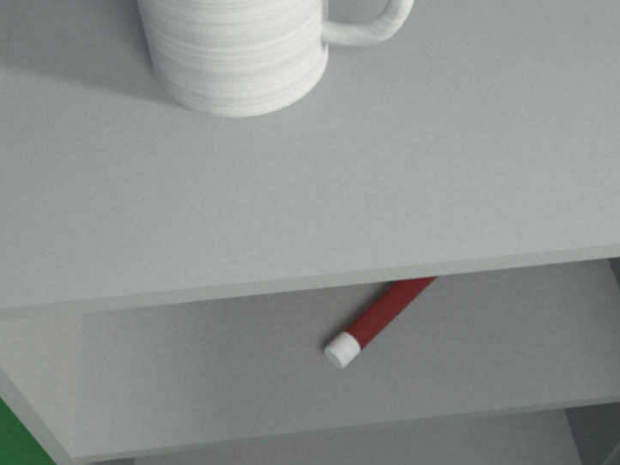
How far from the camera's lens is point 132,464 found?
545mm

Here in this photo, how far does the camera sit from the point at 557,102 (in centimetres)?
33.4

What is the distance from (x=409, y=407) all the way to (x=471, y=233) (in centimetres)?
14.9

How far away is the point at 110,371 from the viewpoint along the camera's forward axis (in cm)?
43.0

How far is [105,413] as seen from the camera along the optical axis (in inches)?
16.36

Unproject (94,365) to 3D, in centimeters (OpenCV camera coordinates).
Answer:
(-11.8, 7.3, 43.2)

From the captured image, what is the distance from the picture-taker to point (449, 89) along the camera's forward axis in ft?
1.12

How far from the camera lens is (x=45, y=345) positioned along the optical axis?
14.79 inches

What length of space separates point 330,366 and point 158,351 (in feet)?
0.31

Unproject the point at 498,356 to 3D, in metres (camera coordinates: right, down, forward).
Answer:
(0.103, 0.068, 0.429)

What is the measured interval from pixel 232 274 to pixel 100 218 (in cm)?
5.9

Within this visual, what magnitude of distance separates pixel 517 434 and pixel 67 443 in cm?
31.5

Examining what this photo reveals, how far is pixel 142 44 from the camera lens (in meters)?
0.36

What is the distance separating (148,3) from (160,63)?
0.03m

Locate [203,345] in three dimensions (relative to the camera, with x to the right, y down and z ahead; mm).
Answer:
(-59, 63, 437)

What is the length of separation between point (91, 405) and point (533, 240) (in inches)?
9.90

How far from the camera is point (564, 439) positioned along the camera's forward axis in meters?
0.55

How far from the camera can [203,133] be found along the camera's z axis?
1.079 ft
